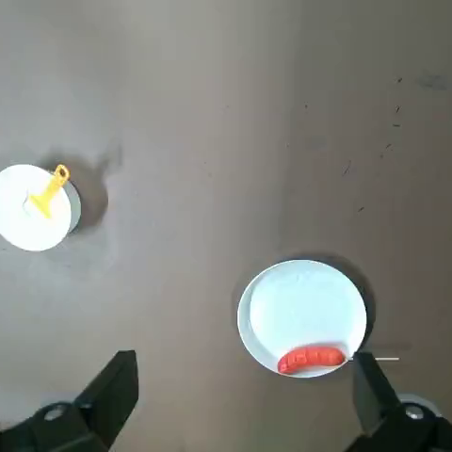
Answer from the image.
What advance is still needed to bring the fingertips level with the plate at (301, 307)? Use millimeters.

I'd say 366 mm.

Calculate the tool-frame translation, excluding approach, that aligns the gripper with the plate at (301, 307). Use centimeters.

The gripper should go 5.7 cm right and 10.5 cm down.

